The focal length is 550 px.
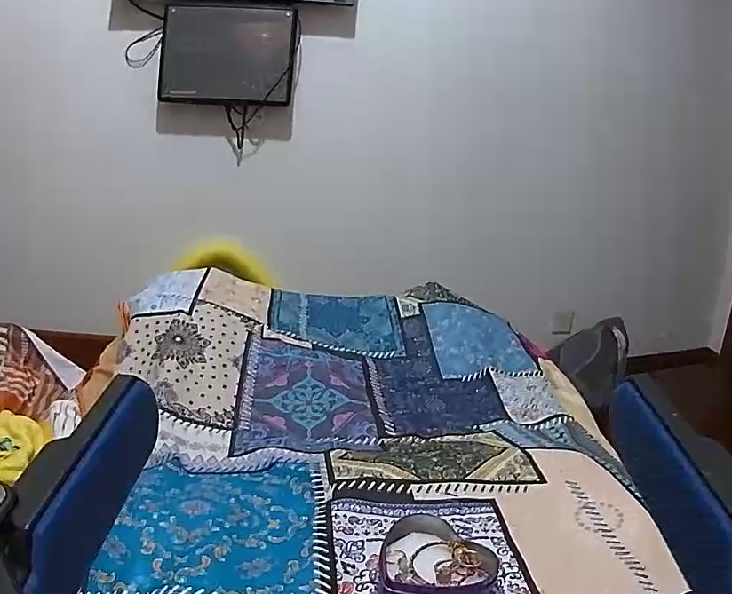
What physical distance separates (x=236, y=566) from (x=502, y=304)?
1.58m

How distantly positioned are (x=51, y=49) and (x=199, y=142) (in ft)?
1.90

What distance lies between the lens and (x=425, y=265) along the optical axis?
1775 mm

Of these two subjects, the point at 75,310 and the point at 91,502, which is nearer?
the point at 91,502

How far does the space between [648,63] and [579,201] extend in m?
0.59

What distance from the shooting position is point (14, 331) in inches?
39.82

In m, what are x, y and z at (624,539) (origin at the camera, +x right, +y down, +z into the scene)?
(0.251, 0.250, 0.463)

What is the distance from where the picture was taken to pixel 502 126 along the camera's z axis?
1655 millimetres

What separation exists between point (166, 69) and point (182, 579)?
1374 mm

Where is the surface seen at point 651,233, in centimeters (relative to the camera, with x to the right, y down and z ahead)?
(109.7, -21.7, 188.8)

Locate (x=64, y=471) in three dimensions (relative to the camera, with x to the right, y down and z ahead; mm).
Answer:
(-54, 33, 85)

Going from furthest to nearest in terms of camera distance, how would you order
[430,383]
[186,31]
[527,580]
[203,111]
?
[203,111], [186,31], [430,383], [527,580]

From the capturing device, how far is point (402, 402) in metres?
0.84

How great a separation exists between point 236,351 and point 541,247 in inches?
51.12

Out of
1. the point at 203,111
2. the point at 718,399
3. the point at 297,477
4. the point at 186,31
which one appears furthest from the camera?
the point at 718,399

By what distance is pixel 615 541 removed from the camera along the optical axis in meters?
0.46

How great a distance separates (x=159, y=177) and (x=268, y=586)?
1390mm

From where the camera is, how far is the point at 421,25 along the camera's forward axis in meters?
1.50

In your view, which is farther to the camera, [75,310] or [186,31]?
[75,310]

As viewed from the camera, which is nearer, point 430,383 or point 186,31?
point 430,383

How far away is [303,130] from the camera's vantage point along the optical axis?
61.49 inches

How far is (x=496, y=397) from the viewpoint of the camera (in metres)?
0.86

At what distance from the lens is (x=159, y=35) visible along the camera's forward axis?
1397mm
